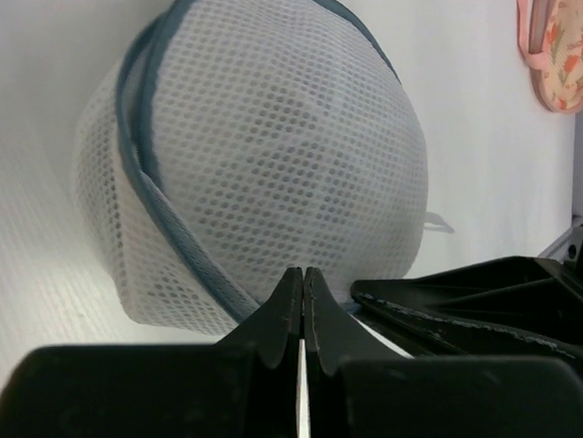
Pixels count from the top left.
### Determine whether the surface at (580, 103) or the ball at pixel (266, 157) is closer to the camera.
the ball at pixel (266, 157)

### Would you say the surface at (281, 139) is behind the surface at (283, 281), depth-wise, from the camera's view? (yes/no)
yes

### What distance is the surface at (248, 337) from the camera at? Give it in millimetres.
82 mm

